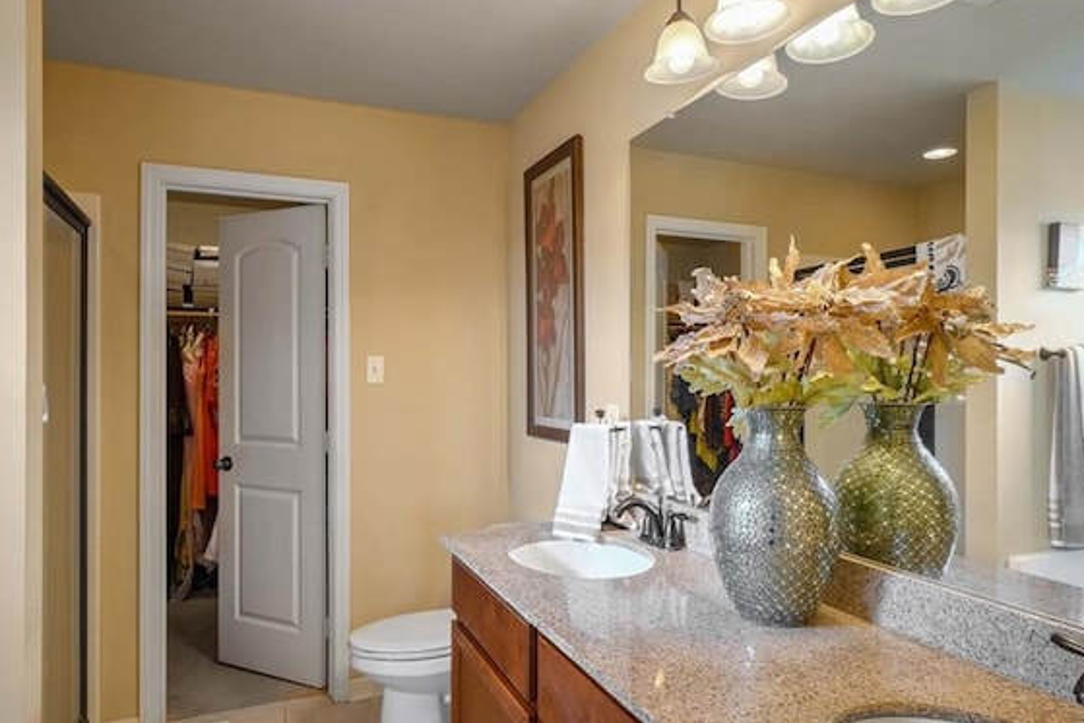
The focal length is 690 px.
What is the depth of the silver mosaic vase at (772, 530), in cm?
119.3
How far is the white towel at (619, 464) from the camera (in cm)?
191.8
